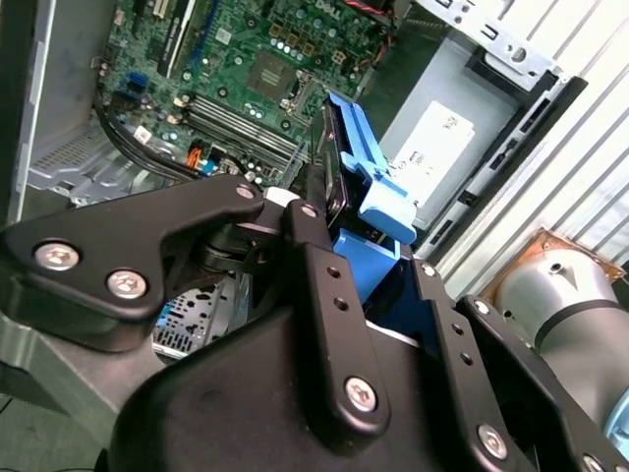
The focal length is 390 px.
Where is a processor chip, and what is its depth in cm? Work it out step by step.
Location: (271, 76)
Edges: (262, 95), (280, 58)
Apparent size = sqrt((280 - 262)^2 + (95 - 58)^2) = 41 px
Actual size ≈ 4.0 cm
Distance = focal length * actual size / apparent size = 390 * 4.0 / 41 = 38.0 cm
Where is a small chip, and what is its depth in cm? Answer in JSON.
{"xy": [223, 36], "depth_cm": 38.4}
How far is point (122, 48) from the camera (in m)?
0.387
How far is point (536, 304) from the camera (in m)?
0.507
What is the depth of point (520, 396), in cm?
9.7
